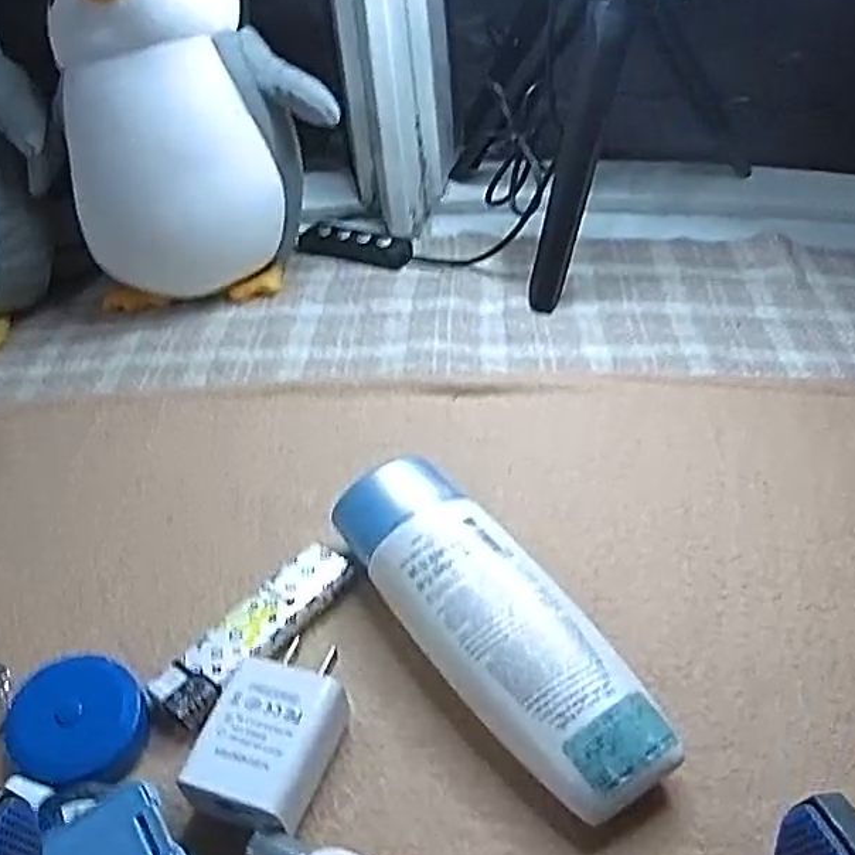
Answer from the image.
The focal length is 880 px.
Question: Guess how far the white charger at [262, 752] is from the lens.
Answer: 24.0 centimeters

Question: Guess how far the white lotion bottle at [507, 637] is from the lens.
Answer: 25.7 centimeters

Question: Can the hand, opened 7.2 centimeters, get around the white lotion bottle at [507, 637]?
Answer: yes

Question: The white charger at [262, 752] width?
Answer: 3.7 centimeters

